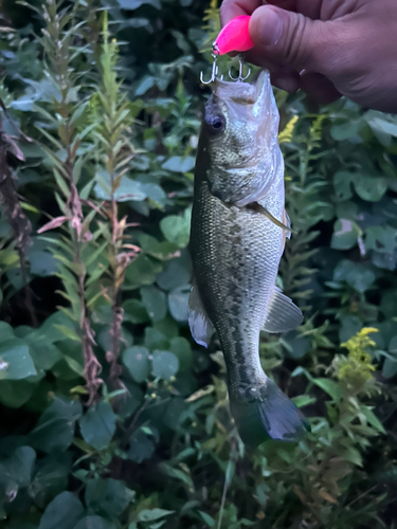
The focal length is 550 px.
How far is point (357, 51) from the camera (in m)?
0.321
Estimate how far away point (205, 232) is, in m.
0.284
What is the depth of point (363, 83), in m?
0.349
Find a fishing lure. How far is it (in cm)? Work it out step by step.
Pixel: (232, 43)
Endpoints: (209, 84), (244, 15)
Span in the image = √((244 − 209)² + (84 − 15)²) = 77 px
Physical span ≈ 4.0 cm
Depth = focal length × physical span ÷ span in the image = 550 × 4.0 ÷ 77 = 28.6 cm
